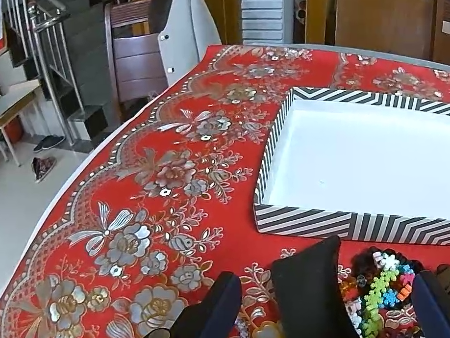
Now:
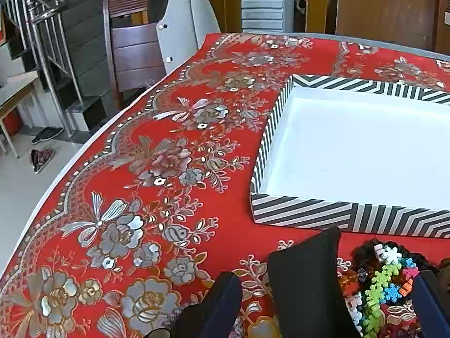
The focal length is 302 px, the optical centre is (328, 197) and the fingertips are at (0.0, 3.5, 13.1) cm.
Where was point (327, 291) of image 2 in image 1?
[328, 296]
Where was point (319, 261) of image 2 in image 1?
[320, 268]
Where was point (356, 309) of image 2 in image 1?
[355, 314]
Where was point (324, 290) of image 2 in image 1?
[325, 295]
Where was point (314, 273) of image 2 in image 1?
[316, 279]
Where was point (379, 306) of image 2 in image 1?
[378, 311]
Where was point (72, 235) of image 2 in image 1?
[79, 244]
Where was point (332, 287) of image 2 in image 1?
[332, 293]
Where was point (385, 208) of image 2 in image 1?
[382, 217]
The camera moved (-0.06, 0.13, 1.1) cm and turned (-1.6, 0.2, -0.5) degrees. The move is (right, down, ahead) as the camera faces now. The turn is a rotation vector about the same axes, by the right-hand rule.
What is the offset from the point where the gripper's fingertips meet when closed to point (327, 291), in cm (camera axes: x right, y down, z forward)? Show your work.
Match in image 1: (328, 296)
Lens distortion: small
Corrected for the turn = (328, 296) rotated by (1.6, -0.2, 0.5) degrees = (326, 287)
Parallax in y = 287 - 291 = -4 px, too small to triangulate
Estimated depth ~ 17.2 cm
Right of the camera ~ 0.0 cm
Down from the camera ~ 5.5 cm
Offset = (right, down, depth) - fingertips = (0.0, 5.5, 17.2) - (0.0, 3.5, 13.1) = (0.0, 2.0, 4.1) cm
Would closing now pinch that exact spot? no
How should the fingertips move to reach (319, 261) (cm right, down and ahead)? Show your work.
Match in image 1: (320, 268)
Lens distortion: small
Corrected for the turn = (320, 268) rotated by (1.6, -0.2, 0.5) degrees = (318, 259)
Parallax in y = 259 - 261 = -2 px, too small to triangulate
Estimated depth ~ 18.3 cm
Right of the camera = (x - centre x) * depth / focal length = (319 - 328) * 18.3 / 302 = -0.5 cm
Down from the camera = (y - centre y) * depth / focal length = (261 - 197) * 18.3 / 302 = 3.9 cm
Offset = (right, down, depth) - fingertips = (-0.5, 3.9, 18.3) - (0.0, 3.5, 13.1) = (-0.5, 0.4, 5.2) cm
Would closing now pinch that exact spot? no
